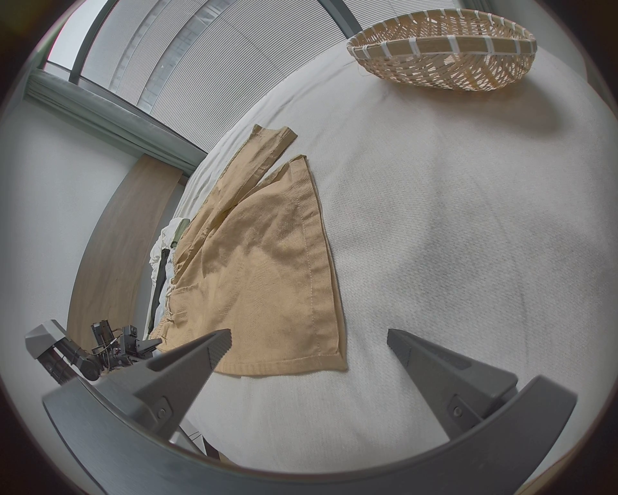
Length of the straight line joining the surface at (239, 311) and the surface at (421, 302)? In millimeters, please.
Approx. 197mm
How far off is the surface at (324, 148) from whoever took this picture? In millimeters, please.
Approx. 209mm
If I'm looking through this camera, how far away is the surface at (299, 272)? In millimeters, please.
Approx. 161mm
